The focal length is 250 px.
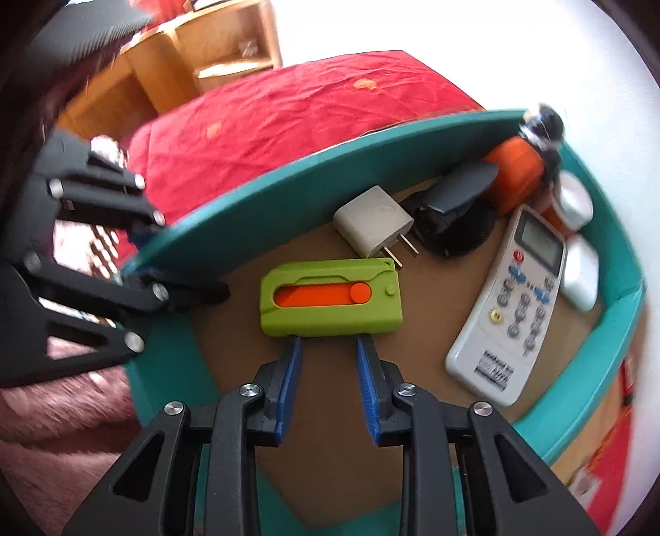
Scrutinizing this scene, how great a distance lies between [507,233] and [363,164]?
3.92 inches

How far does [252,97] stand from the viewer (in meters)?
0.206

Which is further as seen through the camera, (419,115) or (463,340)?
(419,115)

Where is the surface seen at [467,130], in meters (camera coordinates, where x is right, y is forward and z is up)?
(0.083, 0.119, 0.088)

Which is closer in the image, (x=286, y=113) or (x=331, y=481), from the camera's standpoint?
(x=331, y=481)

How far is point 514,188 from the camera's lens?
11.8 centimetres

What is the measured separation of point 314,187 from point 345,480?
0.495 ft

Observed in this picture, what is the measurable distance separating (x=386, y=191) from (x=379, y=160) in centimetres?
2.9

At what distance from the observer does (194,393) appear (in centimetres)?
10.4

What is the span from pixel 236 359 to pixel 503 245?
0.169 meters

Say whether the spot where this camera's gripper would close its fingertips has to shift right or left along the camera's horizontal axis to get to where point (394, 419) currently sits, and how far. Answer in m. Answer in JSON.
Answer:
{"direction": "right", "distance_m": 0.019}

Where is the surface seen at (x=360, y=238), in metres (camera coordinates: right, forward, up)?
(0.015, 0.125, 0.018)

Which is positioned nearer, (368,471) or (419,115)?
(368,471)

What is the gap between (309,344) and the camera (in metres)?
0.128

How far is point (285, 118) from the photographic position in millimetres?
187

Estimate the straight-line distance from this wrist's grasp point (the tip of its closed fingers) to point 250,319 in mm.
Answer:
47

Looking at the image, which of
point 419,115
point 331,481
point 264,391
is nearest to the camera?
point 264,391

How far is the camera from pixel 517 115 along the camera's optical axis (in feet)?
0.387

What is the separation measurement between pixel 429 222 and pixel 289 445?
0.139 metres

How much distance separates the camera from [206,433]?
61mm

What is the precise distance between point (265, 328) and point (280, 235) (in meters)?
0.052

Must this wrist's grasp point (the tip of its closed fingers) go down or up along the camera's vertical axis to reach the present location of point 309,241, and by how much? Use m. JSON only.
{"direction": "up", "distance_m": 0.056}

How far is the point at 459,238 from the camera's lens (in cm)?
12.8

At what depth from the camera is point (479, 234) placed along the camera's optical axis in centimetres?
12.8

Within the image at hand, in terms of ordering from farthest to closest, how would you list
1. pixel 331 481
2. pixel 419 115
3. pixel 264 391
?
pixel 419 115, pixel 331 481, pixel 264 391

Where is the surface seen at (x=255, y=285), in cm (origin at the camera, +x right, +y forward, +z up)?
(-4.2, 14.0, -0.5)

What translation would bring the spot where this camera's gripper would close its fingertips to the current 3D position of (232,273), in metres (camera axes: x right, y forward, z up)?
(-0.058, 0.014, 0.038)
